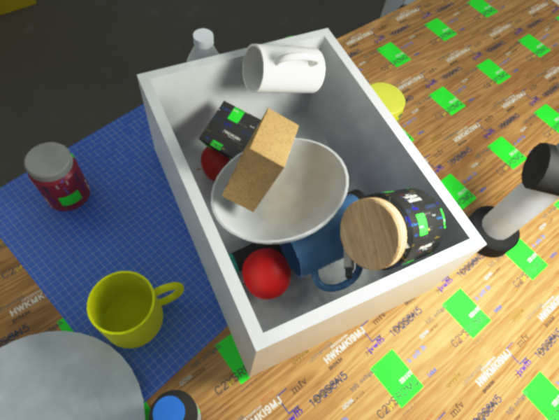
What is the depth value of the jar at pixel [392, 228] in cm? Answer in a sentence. It's 45.7 cm away.
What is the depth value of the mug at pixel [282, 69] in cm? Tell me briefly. About 60.3 cm.
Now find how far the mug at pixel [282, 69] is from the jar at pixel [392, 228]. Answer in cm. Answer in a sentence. I get 28.3 cm.
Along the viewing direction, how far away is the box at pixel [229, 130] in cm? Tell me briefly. Approximately 64.1 cm.
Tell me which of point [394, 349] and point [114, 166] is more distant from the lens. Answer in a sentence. That's point [114, 166].
